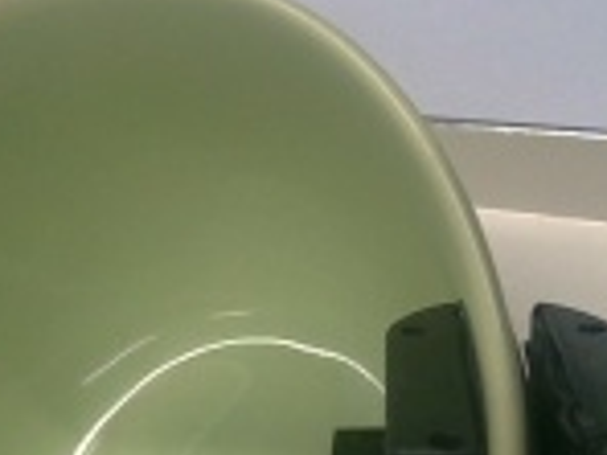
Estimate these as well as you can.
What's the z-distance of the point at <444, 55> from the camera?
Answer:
223 mm
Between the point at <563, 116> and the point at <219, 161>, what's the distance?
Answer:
83 mm
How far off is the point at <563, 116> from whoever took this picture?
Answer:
198 mm
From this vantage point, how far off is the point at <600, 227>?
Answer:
174 mm
